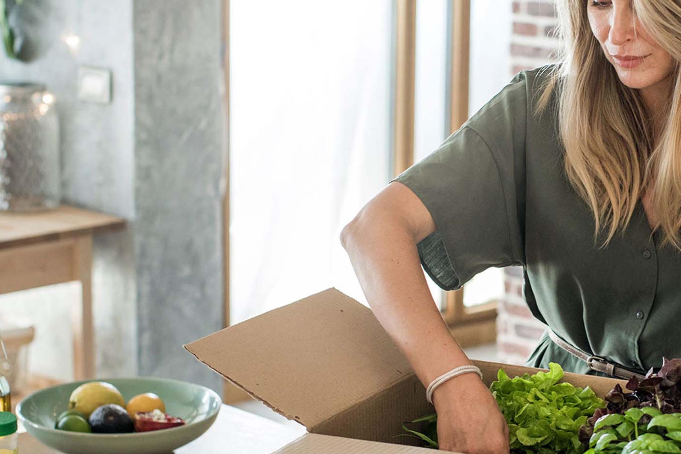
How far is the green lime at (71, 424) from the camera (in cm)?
151.1
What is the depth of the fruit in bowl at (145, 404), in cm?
160.0
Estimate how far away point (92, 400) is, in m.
1.587
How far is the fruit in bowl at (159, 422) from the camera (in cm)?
155.5
